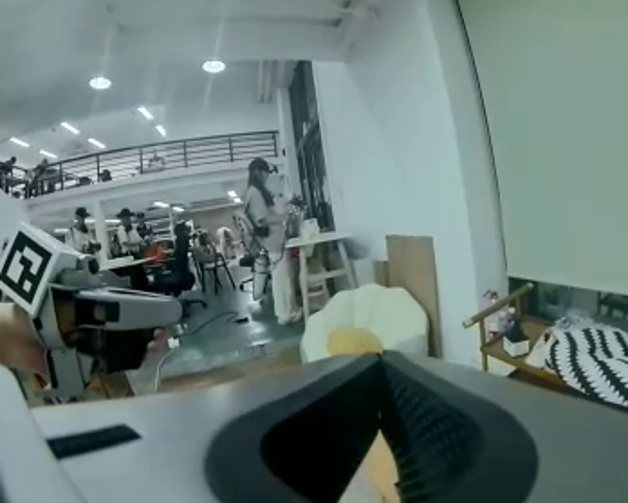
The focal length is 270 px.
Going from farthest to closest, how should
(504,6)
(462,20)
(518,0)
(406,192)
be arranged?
(406,192)
(462,20)
(504,6)
(518,0)

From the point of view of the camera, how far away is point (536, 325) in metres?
0.85

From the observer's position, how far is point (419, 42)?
1218 mm

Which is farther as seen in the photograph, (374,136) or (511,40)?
(374,136)

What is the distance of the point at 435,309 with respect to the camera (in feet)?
5.36

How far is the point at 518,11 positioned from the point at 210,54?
2.22 meters

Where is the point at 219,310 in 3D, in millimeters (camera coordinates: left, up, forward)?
(1175, -730, 3452)

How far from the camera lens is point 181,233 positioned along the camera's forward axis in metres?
3.52

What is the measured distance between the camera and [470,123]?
1.15 meters

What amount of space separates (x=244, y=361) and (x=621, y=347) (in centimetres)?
231.6

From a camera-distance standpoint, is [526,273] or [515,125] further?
[526,273]

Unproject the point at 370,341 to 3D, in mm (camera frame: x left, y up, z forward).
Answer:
(-373, -632, 1850)

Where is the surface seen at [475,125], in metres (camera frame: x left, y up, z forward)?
(-0.808, 0.656, 1.153)

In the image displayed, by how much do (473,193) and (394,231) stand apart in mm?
864

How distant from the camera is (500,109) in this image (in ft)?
3.38

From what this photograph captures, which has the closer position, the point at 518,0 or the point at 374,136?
the point at 518,0

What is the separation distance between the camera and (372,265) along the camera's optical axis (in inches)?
96.39

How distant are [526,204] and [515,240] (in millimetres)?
209

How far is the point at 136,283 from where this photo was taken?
11.127ft

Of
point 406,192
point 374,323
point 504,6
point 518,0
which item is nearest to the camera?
point 518,0

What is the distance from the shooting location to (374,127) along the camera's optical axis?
1990 mm

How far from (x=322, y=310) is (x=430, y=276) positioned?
0.87 meters

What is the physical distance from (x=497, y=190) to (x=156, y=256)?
3.83 meters
